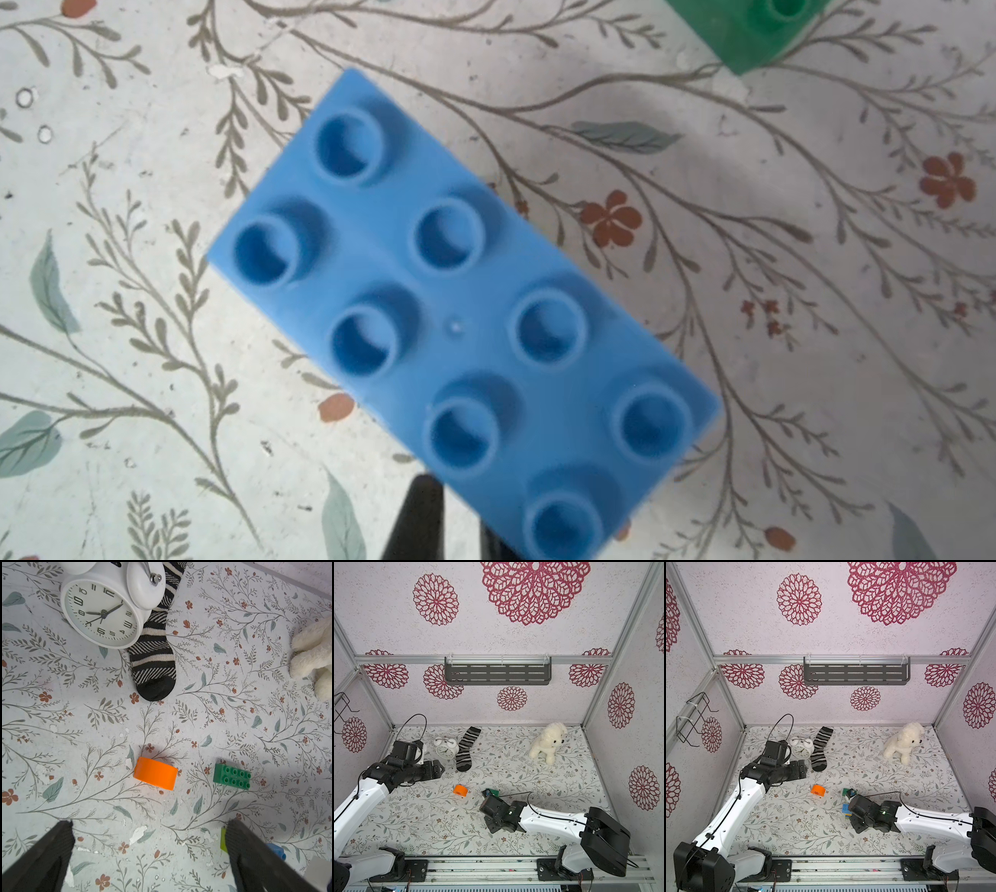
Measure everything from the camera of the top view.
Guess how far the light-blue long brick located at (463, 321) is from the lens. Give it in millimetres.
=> 65 mm
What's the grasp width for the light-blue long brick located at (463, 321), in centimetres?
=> 3 cm
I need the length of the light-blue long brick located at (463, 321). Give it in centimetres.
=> 6 cm
